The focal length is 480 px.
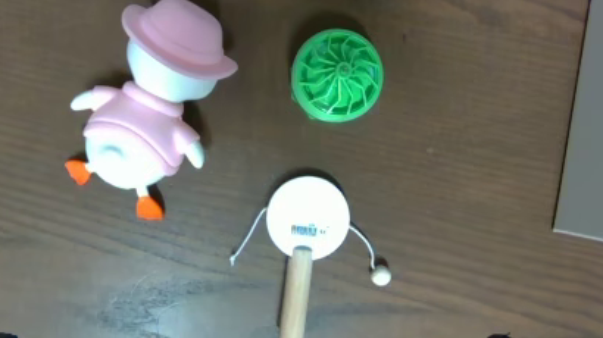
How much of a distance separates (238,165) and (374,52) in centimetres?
10.2

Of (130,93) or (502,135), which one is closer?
(130,93)

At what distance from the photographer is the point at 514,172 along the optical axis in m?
0.32

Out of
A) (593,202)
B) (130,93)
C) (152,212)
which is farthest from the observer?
(593,202)

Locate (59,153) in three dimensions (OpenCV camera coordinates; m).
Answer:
(-0.147, -0.010, 0.274)

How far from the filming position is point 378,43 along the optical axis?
0.996 feet

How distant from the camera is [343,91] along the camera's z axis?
0.886 feet

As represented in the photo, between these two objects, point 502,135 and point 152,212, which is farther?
point 502,135

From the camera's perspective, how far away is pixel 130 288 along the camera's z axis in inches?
11.05

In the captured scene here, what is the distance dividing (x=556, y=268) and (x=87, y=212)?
0.976 feet

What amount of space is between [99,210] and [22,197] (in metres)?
0.05

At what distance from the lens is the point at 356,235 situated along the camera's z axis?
0.30m

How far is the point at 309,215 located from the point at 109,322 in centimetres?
14.0

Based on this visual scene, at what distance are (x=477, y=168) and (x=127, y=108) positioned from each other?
0.21 m

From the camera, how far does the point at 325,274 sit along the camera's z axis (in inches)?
11.78

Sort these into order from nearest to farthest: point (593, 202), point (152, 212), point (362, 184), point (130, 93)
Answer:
point (130, 93)
point (152, 212)
point (362, 184)
point (593, 202)

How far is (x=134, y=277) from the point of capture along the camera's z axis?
0.922 feet

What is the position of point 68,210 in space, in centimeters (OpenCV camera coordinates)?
(-14.2, 2.5, 27.5)

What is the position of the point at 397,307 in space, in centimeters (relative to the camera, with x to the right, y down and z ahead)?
(6.0, 8.8, 30.6)

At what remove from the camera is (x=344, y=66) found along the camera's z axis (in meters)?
0.27

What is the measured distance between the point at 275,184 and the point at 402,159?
0.08 m

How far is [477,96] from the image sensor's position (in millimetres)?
313
